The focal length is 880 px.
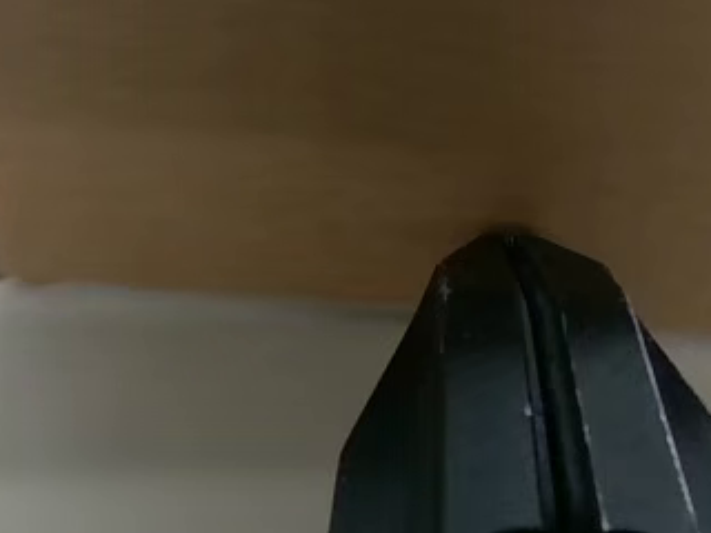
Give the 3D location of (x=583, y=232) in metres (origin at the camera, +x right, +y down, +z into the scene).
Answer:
(0.024, -0.004, 0.091)

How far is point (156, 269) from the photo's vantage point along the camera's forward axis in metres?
0.099

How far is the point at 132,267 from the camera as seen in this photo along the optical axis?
99 mm

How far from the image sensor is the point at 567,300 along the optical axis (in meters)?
0.071

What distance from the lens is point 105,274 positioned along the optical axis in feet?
0.329

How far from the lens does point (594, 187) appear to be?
8.6 cm

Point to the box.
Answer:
[472, 103]

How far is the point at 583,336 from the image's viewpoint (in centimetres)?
6.8

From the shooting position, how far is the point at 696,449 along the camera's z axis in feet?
0.199

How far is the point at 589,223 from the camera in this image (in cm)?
9.0

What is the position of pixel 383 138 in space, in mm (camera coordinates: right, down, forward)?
(3, -12, 83)
